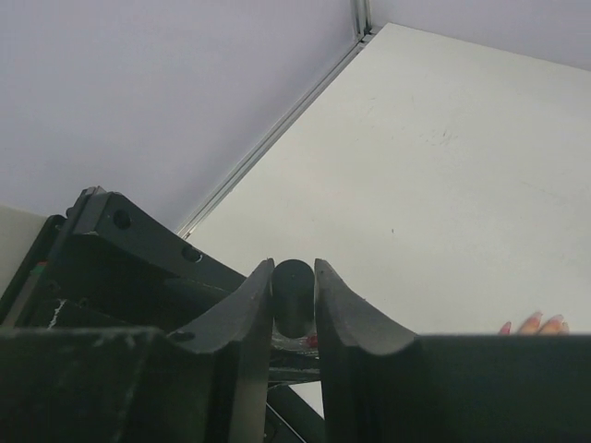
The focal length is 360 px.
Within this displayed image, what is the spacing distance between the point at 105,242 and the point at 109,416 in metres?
0.118

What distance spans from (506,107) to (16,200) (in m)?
0.761

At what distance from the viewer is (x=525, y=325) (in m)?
0.445

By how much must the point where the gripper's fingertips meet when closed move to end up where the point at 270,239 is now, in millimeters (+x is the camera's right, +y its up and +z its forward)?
(-43, -5, 454)

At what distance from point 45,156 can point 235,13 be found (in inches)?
14.03

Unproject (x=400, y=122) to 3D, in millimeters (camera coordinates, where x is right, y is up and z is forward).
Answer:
(187, 188, 648)

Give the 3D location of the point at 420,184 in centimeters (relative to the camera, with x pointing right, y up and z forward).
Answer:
(20.0, 6.8, 57.9)

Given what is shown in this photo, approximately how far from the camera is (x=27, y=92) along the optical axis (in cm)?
42.9

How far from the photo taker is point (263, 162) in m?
0.688

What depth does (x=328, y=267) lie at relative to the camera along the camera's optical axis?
13.4cm

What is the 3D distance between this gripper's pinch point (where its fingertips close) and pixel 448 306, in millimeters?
401

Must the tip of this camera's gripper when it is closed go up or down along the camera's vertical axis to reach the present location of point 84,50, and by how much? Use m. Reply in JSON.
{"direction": "up", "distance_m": 0.240}

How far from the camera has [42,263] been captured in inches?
5.09

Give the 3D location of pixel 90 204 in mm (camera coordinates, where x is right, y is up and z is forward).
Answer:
(-80, 8, 139)

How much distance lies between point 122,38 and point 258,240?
13.68 inches

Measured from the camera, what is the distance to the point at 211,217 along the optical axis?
659mm

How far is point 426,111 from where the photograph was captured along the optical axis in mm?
645

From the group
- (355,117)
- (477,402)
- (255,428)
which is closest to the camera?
(477,402)

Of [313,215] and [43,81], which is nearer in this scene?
[43,81]

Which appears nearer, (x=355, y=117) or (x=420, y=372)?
(x=420, y=372)

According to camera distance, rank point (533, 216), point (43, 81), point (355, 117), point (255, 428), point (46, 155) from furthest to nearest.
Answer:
point (355, 117)
point (533, 216)
point (46, 155)
point (43, 81)
point (255, 428)

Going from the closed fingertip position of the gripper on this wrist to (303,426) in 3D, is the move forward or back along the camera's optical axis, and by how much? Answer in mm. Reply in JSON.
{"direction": "forward", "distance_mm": 311}

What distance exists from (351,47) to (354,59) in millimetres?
65

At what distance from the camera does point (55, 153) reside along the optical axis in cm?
48.5

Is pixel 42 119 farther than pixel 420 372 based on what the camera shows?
Yes

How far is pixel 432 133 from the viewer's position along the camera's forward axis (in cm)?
61.9

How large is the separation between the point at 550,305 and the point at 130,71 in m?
0.641
